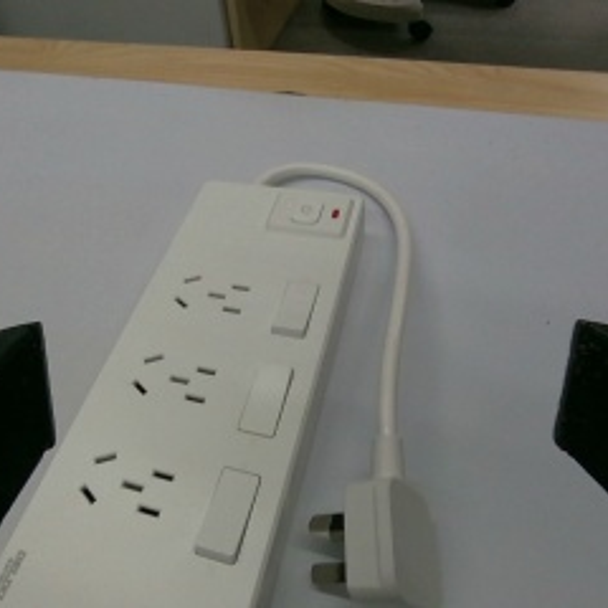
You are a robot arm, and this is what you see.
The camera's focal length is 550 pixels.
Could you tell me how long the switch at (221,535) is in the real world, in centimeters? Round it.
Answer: Looks like 3 cm.
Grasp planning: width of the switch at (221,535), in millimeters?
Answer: My estimate is 13 mm.
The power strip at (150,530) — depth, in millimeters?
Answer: Its depth is about 179 mm.
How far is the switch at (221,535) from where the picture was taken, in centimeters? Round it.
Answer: The camera is 17 cm from the switch at (221,535).
